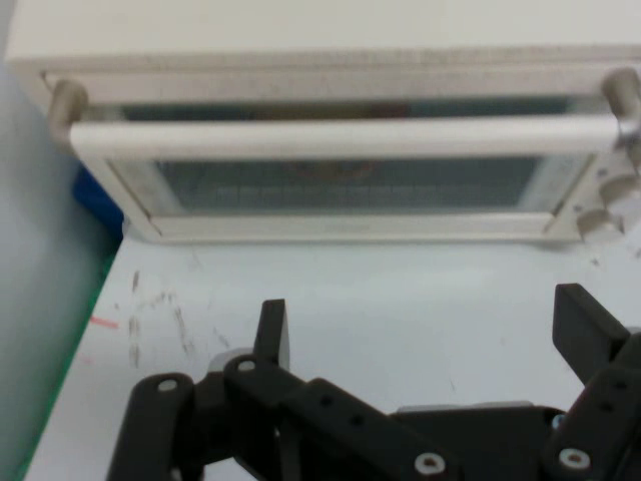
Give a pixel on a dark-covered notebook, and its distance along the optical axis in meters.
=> not visible
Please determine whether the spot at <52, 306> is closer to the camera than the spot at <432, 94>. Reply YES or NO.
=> NO
